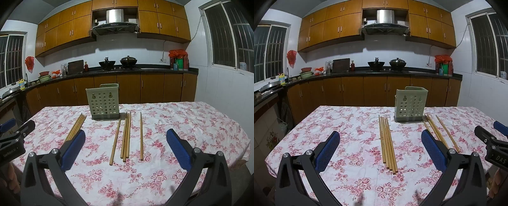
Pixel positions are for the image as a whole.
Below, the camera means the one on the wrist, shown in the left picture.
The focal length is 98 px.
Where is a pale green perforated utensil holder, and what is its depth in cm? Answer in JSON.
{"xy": [103, 101], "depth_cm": 39.3}
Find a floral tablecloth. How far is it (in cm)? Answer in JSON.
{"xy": [182, 126], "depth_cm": 33.6}
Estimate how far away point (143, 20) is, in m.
1.300
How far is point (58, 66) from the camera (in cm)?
188.9
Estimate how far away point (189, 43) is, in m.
1.488
